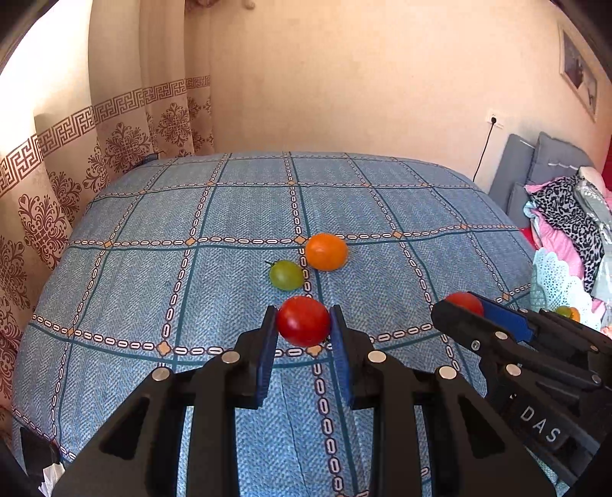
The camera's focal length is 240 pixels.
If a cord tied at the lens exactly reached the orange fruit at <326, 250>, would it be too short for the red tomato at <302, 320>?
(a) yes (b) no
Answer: b
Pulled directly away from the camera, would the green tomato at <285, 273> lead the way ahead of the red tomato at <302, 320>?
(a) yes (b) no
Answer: a
